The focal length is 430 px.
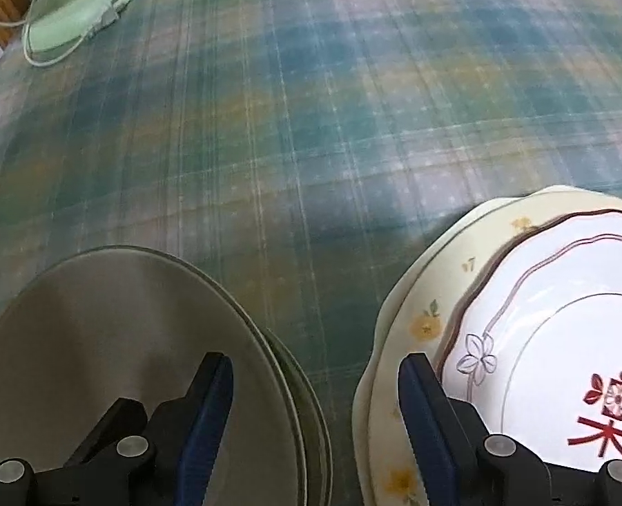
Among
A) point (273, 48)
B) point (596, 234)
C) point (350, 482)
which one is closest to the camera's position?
point (596, 234)

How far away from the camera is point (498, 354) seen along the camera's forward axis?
0.156 meters

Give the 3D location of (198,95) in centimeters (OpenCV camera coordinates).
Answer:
(-8.1, -11.4, 28.6)

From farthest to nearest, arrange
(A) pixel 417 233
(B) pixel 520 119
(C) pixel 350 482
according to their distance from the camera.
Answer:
(B) pixel 520 119
(A) pixel 417 233
(C) pixel 350 482

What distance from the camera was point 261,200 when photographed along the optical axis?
0.244 meters

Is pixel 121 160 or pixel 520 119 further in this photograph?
pixel 121 160

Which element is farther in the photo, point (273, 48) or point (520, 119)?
point (273, 48)

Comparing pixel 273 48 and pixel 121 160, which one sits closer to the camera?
pixel 121 160

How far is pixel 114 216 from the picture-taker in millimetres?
253

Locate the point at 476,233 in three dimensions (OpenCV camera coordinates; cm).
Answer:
(7.2, -0.9, 17.5)

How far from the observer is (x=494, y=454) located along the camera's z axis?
0.233 feet

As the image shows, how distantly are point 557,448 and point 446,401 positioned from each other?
107 millimetres

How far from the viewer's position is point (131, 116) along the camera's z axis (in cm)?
28.8

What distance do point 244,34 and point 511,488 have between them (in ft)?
1.124

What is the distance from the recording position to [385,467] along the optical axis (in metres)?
0.143

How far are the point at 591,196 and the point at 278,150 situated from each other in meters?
0.180

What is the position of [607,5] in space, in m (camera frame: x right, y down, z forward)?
(0.297, -0.248, 0.295)

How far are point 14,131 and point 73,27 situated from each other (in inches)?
5.22

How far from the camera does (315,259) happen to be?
225 mm

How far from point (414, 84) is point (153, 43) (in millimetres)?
228

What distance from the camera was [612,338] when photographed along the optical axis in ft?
0.522

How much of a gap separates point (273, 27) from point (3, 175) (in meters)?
0.259

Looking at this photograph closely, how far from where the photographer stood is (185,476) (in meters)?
0.070
